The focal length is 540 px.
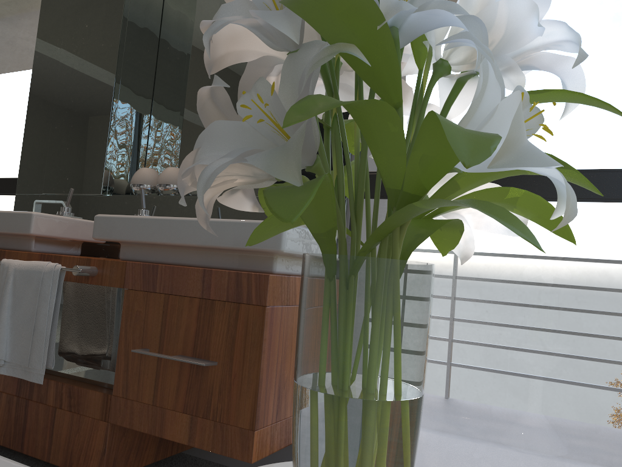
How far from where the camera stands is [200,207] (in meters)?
0.65

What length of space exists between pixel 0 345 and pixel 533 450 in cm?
588

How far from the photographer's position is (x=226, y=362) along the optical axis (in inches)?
56.6

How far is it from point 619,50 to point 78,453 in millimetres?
4168

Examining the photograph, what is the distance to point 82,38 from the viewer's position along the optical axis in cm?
254

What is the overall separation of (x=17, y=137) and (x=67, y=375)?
12.4 ft

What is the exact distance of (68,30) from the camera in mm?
2596

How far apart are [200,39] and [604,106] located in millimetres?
2271

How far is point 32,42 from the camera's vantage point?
7.73m

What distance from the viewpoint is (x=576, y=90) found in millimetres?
637

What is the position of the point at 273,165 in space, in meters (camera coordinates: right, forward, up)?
(-0.03, 0.44, 0.05)

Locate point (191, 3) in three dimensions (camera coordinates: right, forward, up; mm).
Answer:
(-573, 2575, 1073)

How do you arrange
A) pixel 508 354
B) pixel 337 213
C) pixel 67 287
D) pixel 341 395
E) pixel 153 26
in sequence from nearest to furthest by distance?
pixel 341 395
pixel 337 213
pixel 67 287
pixel 153 26
pixel 508 354

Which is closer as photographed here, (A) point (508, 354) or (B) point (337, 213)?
(B) point (337, 213)

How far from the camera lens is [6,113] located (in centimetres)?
485

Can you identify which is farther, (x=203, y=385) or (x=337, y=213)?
(x=203, y=385)

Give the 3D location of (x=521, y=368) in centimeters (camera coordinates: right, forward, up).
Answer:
(141, 361, -94)

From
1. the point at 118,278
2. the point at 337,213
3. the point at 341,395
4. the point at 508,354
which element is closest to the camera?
the point at 341,395

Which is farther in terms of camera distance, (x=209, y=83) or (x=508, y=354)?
(x=508, y=354)

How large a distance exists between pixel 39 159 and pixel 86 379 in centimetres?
134

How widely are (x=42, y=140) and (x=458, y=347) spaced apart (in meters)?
2.85

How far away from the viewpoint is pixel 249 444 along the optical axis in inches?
54.2

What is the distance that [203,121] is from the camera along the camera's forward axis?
576 mm
